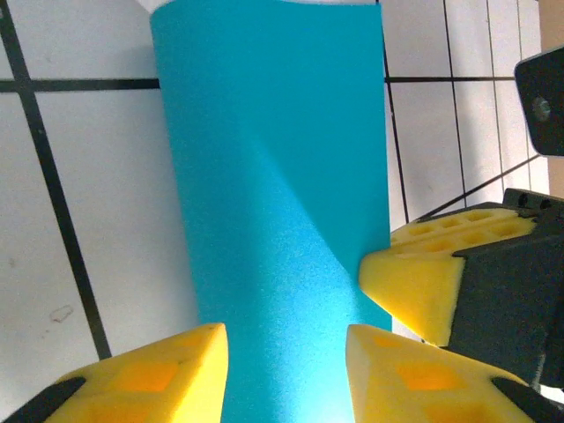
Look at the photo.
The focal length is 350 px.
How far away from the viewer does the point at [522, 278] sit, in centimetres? 11.3 cm
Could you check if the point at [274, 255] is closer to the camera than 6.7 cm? no
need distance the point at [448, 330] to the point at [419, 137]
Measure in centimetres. 17.4 cm
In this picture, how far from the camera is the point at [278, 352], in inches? 5.1 in
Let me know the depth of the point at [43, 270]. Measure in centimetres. 10.6 cm
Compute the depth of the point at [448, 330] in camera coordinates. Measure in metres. 0.118 m
